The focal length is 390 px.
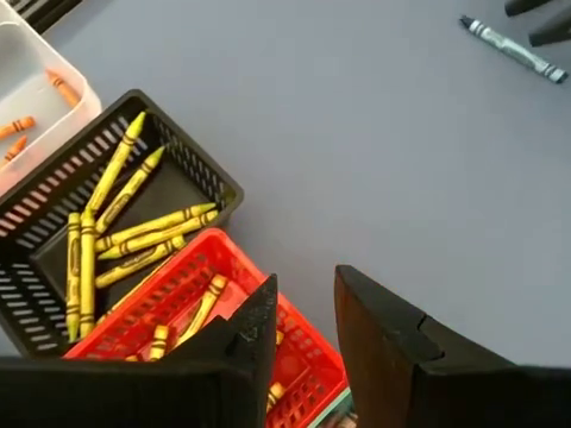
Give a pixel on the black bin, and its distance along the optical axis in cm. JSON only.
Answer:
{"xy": [31, 232], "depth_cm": 25.8}

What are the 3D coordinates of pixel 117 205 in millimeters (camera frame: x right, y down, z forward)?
(-122, -6, 272)

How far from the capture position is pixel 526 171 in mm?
285

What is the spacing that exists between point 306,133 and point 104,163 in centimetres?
15.1

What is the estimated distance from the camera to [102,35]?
0.333 metres

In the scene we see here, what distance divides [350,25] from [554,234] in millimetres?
222

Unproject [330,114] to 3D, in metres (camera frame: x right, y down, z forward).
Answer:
(0.034, -0.077, 0.303)

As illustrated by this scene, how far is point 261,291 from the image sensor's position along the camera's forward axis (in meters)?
0.085

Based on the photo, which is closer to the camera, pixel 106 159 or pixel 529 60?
pixel 106 159

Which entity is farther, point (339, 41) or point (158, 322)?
point (339, 41)

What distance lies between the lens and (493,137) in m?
0.294

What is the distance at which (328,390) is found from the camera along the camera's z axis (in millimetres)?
198

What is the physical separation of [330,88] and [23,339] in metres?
0.271

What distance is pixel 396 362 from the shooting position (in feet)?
0.216

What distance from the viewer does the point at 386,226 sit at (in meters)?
0.276

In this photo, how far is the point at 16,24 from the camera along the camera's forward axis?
270mm

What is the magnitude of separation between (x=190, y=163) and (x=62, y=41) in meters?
0.195

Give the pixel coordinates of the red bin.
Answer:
[204, 315]

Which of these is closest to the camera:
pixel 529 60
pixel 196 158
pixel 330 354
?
pixel 330 354
